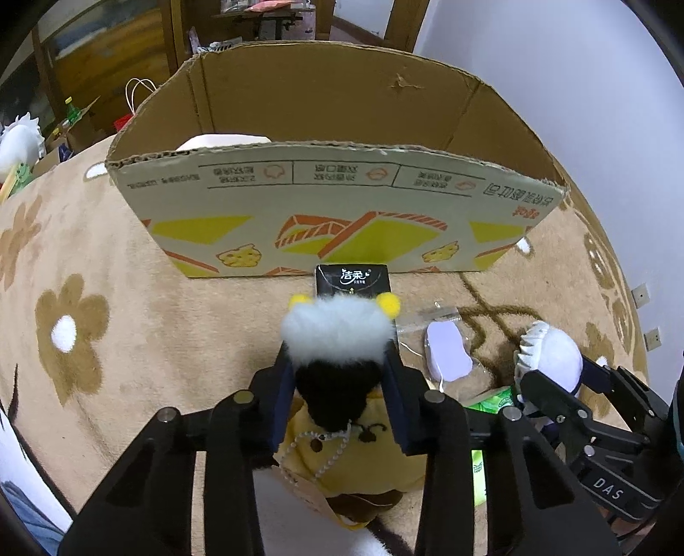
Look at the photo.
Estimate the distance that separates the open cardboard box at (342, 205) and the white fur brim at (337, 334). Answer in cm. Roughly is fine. I get 6 cm.
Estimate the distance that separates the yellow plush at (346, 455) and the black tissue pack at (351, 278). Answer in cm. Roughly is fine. I get 10 cm.
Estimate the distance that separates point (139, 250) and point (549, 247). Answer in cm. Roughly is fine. I get 40 cm.
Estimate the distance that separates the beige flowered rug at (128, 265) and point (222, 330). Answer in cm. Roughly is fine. I get 10 cm.
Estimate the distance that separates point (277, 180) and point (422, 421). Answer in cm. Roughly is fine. I get 10 cm.
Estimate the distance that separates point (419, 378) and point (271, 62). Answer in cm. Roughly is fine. I get 23 cm.
